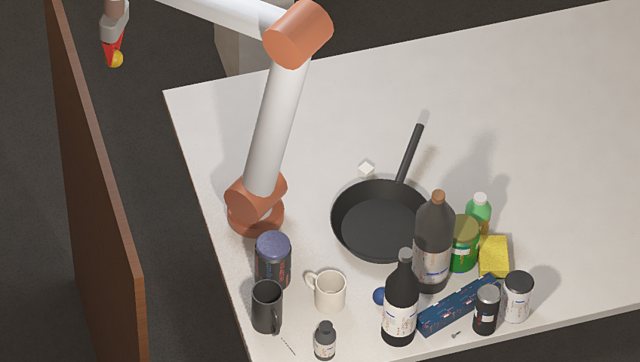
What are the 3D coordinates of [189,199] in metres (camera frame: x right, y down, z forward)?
(-0.366, 0.052, 5.591)

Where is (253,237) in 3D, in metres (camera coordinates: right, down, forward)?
(-0.154, 0.130, 4.617)

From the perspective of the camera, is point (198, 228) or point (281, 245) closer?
point (281, 245)

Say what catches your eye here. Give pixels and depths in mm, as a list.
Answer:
- mug (328, 291): 4533 mm
- can (516, 296): 4412 mm

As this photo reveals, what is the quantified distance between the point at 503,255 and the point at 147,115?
1.56 meters

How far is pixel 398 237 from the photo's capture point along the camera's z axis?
15.203 feet

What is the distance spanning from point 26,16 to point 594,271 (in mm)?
2190

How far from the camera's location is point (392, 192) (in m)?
4.70

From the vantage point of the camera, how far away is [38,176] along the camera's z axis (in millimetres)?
5627

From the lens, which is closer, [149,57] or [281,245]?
[281,245]

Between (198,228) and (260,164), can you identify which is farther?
(198,228)

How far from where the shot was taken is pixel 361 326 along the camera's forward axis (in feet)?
14.70

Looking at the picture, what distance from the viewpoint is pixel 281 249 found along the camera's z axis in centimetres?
443.7

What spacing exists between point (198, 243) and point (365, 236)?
0.97 m

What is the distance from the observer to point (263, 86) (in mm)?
4921

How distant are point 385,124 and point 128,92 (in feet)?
4.00

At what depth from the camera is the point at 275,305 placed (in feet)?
14.37

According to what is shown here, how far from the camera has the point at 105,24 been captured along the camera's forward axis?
445.9 centimetres
